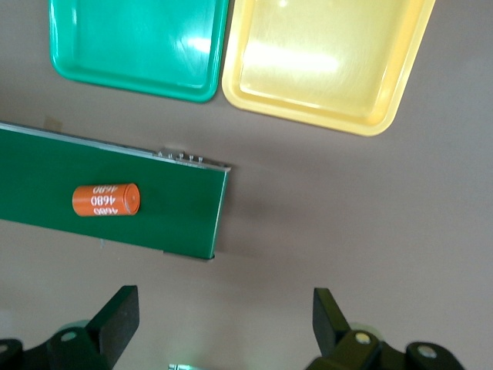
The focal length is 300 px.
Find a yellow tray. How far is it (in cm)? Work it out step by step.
Location: (330, 62)
Edges: (237, 42), (410, 69)
Size in the image = √((410 − 237)² + (69 − 42)²) = 175 px
Physical size ≈ 25.5 cm
Distance = focal length × physical size ÷ size in the image = 300 × 25.5 ÷ 175 = 43.7 cm
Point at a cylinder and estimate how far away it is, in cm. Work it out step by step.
Location: (105, 200)
Edges: (72, 200), (139, 199)
Size in the image = √((139 − 72)² + (200 − 199)²) = 67 px
Physical size ≈ 9.5 cm
Distance = focal length × physical size ÷ size in the image = 300 × 9.5 ÷ 67 = 42.5 cm
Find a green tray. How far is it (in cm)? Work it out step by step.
Location: (138, 46)
Edges: (49, 51), (221, 51)
Size in the image = 221 − 49 = 172 px
Physical size ≈ 25.6 cm
Distance = focal length × physical size ÷ size in the image = 300 × 25.6 ÷ 172 = 44.7 cm
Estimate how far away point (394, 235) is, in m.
0.533
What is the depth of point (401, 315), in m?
0.583
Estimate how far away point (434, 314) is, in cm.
58.0
